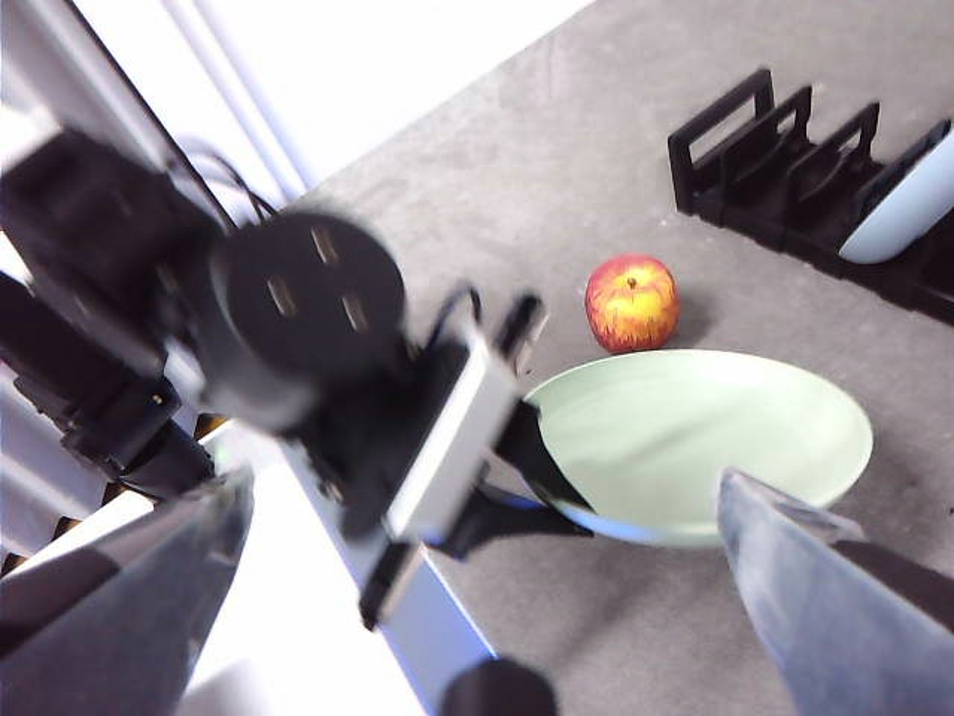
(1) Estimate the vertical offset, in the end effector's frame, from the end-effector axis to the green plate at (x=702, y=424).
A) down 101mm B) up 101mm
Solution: A)
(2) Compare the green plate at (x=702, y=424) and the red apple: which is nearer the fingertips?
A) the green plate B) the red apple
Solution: A)
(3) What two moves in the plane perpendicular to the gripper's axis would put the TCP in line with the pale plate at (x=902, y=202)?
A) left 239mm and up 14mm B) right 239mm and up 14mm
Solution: B)
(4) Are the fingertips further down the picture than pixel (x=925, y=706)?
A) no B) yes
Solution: A)
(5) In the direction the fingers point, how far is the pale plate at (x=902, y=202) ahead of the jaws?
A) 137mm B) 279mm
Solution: B)
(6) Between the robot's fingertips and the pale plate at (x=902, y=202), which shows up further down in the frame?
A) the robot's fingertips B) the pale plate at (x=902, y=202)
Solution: A)
